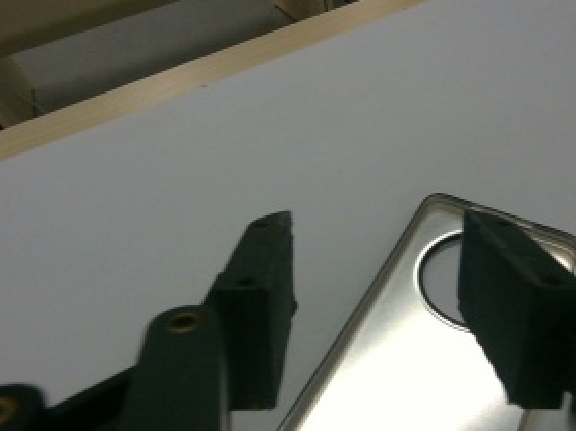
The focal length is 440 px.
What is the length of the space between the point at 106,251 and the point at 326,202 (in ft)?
0.41

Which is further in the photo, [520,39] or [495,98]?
[520,39]

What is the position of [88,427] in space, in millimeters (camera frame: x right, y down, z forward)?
(-28, 30, 65)

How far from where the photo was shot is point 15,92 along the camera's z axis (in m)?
1.71

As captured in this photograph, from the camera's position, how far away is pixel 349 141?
290 mm

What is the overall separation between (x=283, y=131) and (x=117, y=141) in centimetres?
12.3

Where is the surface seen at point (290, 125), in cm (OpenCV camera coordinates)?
(0.2, -6.4, 31.4)

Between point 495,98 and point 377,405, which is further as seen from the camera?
point 495,98

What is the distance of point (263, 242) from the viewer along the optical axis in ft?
0.30

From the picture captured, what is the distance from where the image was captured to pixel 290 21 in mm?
2055

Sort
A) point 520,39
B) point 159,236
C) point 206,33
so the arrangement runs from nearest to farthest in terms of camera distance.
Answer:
point 159,236 → point 520,39 → point 206,33

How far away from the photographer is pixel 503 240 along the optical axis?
3.26 inches

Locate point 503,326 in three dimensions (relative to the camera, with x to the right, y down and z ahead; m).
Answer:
(0.040, 0.021, 0.078)

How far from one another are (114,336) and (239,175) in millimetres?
117

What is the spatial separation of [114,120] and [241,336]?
320mm

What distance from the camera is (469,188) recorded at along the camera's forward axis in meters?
0.24

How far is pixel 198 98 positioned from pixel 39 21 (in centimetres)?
136.3

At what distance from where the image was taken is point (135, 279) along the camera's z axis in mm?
241

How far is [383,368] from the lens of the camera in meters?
0.18

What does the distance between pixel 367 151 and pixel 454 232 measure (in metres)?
0.09

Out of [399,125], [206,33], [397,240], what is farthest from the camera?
[206,33]

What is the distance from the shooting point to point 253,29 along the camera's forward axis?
204.3cm

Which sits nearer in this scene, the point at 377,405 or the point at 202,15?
the point at 377,405
